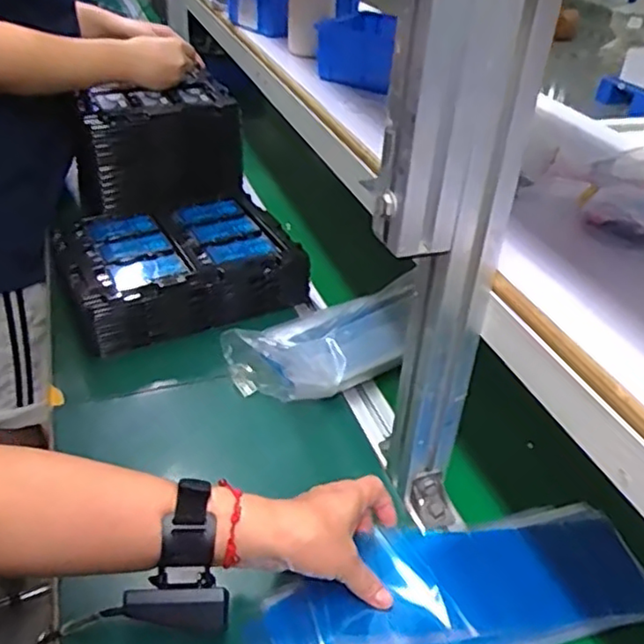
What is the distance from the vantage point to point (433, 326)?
47.5cm

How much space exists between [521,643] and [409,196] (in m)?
0.331

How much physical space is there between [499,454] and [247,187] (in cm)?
53.0

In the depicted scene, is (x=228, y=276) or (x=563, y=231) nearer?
(x=563, y=231)

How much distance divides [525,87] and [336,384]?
0.358 metres

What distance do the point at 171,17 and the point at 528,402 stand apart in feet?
4.082

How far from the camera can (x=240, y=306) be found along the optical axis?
781 mm

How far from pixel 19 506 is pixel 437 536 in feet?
1.061

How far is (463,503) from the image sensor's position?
661mm

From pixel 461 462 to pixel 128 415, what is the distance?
0.356 metres

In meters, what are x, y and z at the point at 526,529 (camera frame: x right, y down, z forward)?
(0.174, 0.177, 0.545)

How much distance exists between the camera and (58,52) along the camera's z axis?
2.734 feet

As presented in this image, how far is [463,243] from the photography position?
43.4 centimetres

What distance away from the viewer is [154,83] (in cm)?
95.0

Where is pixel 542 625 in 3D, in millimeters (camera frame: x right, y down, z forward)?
(165, 227, 475)

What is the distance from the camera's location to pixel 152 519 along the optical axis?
1.358ft

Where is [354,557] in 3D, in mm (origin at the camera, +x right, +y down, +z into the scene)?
(24, 171, 460)

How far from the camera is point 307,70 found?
0.905 metres

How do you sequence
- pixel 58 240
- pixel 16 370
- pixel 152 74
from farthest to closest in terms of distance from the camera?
1. pixel 16 370
2. pixel 152 74
3. pixel 58 240

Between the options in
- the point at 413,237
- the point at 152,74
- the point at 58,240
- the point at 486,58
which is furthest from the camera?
the point at 152,74

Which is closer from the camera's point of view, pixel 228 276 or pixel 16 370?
pixel 228 276

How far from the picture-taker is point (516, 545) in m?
0.533
